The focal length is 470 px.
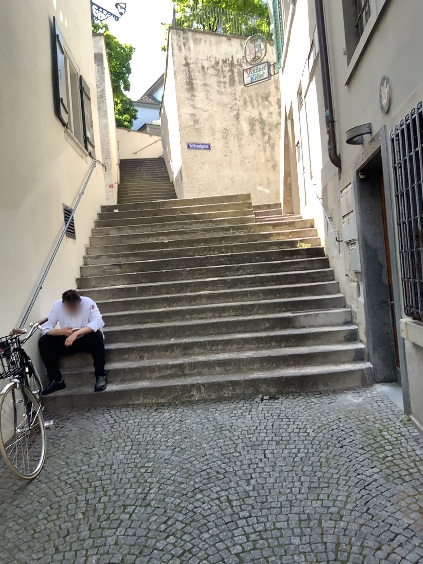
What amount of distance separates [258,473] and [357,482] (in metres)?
0.63

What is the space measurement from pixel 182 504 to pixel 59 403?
91.7 inches

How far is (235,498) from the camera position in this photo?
2855 mm

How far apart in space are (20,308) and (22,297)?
0.12m

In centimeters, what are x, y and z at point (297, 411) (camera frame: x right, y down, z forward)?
(74, 115, 411)

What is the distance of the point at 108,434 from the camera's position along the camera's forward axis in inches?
156

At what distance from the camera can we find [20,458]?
3.53 meters

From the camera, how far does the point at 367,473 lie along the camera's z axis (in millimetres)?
2959

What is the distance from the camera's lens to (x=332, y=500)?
2.72m

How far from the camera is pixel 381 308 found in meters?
4.71

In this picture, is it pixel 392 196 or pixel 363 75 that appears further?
pixel 363 75

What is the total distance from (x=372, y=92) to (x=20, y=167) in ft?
11.2

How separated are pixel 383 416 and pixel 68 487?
8.06 feet

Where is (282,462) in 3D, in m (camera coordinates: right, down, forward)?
(0.48, 1.25, 3.23)

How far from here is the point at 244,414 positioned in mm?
4195

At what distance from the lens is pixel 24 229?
4797mm

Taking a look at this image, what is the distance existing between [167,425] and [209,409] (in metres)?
0.47

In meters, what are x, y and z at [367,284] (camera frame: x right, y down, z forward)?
(1.60, 0.04, 4.83)

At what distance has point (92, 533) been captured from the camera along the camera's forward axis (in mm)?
2627
